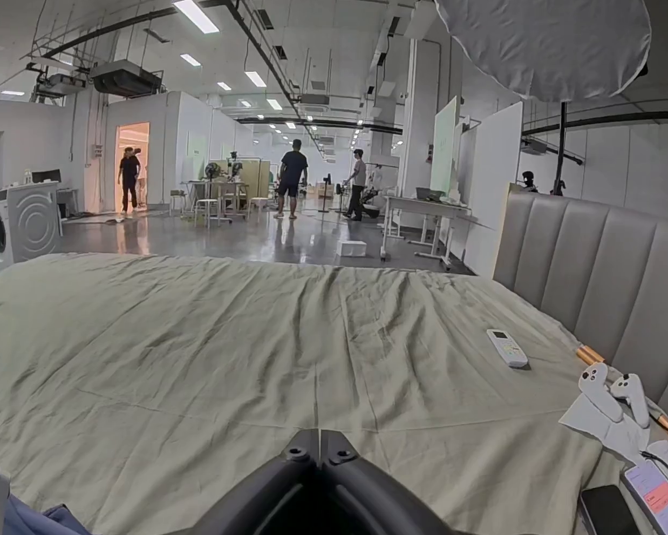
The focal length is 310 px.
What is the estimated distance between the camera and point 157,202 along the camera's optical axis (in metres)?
6.417

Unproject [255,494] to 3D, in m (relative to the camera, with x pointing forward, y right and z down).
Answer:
(0.061, -0.020, 0.056)

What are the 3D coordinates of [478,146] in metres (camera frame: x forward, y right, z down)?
(3.244, 1.707, -1.469)

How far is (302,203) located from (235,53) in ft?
13.688

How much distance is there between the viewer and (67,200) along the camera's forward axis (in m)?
5.289

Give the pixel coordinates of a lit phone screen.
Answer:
(663,506)

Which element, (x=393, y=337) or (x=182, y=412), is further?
(x=393, y=337)

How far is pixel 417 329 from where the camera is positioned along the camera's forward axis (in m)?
0.622

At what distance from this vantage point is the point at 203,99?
7.035 m

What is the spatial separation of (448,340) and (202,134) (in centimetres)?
816.0

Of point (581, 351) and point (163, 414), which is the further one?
point (581, 351)

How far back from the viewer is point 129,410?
298 millimetres

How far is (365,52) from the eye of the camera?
633.8cm

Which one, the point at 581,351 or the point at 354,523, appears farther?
the point at 581,351

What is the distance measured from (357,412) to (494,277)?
93.5cm

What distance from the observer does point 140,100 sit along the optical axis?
5817 mm

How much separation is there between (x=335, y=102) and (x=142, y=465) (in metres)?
8.483

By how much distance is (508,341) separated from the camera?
0.567 metres
